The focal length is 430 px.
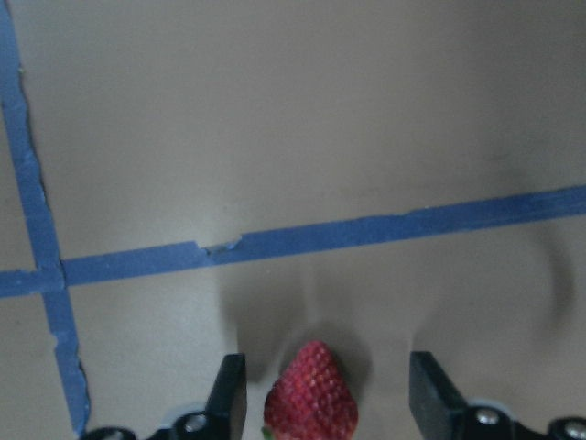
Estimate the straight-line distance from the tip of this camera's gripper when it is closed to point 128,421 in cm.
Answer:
7.7

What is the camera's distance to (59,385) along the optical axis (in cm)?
15.9

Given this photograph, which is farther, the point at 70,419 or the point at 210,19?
the point at 70,419

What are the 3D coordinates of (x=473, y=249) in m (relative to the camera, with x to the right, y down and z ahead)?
(0.062, 0.010, 0.147)

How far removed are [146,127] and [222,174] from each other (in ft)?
0.100

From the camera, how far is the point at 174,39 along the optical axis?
14.2cm

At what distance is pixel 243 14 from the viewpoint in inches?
5.50

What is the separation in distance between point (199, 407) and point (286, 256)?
0.218ft

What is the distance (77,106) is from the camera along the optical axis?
146 mm

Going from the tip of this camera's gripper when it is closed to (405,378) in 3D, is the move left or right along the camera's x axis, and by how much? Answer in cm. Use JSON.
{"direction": "right", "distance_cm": 2.8}

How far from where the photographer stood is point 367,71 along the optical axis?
0.141 metres

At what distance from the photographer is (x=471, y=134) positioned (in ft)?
0.467

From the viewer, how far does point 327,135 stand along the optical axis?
0.144 m

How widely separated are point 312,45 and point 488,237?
8.8 centimetres

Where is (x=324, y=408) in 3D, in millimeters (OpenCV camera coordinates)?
(10, 59, 134)

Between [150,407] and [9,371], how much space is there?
2.16 inches

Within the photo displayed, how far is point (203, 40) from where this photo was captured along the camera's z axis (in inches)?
5.56

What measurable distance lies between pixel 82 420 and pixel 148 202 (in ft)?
0.289

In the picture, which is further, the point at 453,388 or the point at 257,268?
the point at 257,268

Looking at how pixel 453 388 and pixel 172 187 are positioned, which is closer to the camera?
pixel 453 388

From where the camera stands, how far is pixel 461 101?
14.1cm

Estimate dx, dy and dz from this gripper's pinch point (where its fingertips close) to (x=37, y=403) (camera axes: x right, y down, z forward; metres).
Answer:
(-0.110, 0.011, 0.000)

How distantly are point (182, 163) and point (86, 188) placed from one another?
0.036 metres

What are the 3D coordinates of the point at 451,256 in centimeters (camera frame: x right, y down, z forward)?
(5.5, 1.2, 14.8)
